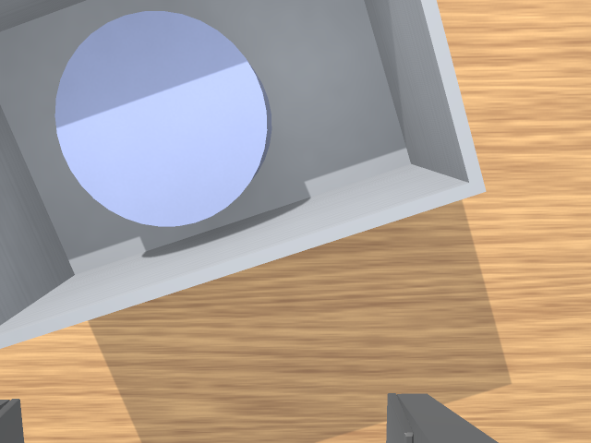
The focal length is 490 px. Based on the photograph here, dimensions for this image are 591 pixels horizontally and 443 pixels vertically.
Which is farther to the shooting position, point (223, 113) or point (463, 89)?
point (463, 89)

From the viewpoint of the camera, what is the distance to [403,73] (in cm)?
13.5

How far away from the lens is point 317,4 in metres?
0.154

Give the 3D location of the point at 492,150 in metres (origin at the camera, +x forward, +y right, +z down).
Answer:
(0.166, 0.067, -0.024)

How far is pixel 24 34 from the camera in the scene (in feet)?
0.509

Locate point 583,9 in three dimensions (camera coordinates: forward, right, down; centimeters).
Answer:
(15.7, 9.3, -6.8)

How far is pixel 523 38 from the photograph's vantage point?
0.159m

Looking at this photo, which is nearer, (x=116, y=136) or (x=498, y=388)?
(x=116, y=136)

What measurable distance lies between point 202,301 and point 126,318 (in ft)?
0.094

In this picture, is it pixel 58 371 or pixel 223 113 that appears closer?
pixel 223 113

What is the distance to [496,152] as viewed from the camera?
0.544 ft

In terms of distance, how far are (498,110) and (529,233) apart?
0.146 ft

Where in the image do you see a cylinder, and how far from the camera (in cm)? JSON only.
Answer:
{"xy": [162, 118], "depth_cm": 13.3}

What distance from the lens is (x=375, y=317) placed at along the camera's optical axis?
0.177 meters

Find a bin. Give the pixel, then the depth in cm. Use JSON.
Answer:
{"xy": [313, 185], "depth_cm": 16.5}

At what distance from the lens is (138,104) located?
0.132 meters

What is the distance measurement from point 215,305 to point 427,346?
79 millimetres

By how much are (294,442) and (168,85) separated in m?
0.138

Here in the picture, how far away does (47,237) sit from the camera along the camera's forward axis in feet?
0.530
